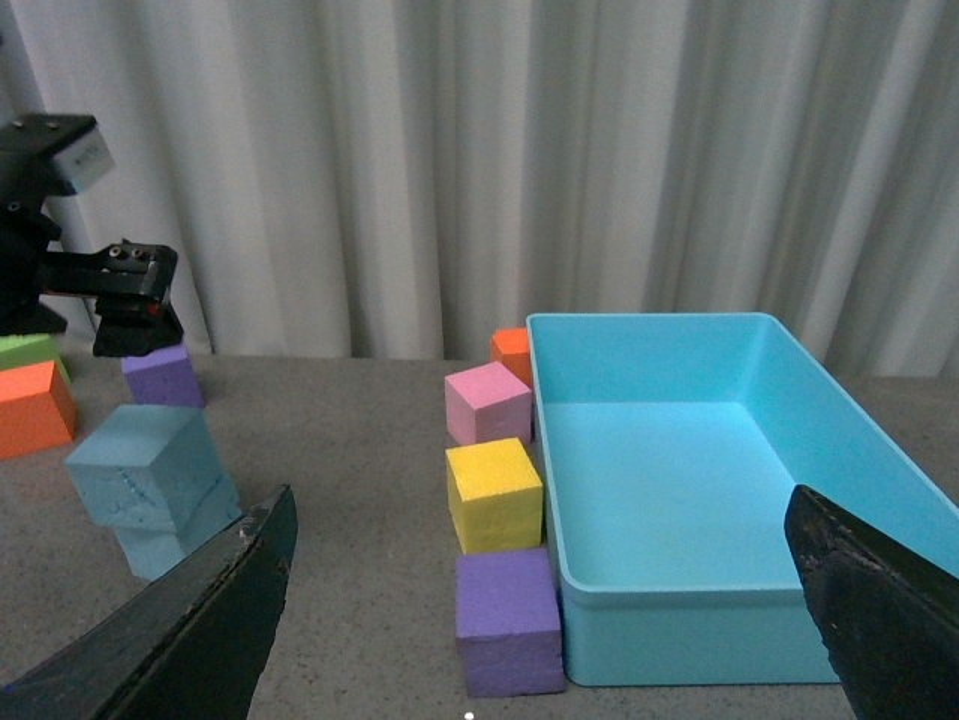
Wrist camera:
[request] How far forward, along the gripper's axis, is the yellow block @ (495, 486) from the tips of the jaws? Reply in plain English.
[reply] That'd be 0.249 m.
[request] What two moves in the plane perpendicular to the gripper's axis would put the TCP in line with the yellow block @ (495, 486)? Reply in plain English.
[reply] Go 0.002 m right and 0.216 m down.
